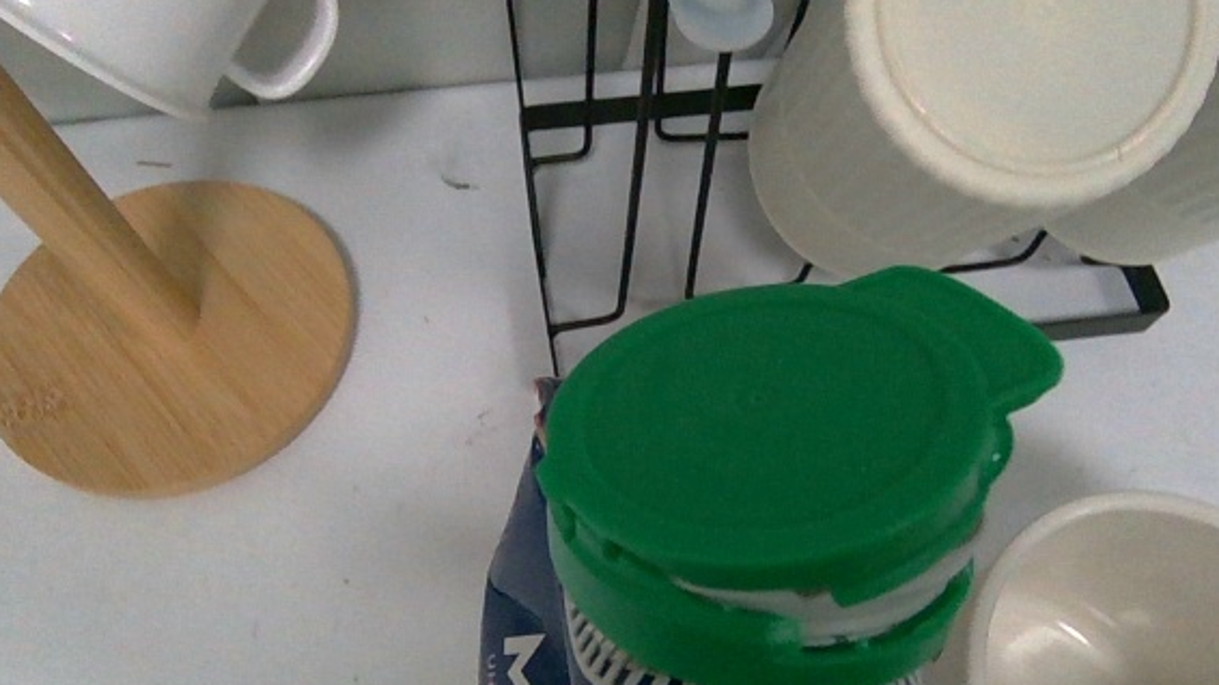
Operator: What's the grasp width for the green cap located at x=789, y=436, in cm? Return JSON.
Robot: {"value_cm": 3.0}
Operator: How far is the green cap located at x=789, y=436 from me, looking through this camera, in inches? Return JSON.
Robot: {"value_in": 2.4}
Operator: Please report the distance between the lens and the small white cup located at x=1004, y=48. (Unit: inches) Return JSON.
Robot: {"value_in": 6.4}
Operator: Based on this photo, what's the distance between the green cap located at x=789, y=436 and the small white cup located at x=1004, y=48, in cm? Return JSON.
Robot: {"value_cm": 13.9}
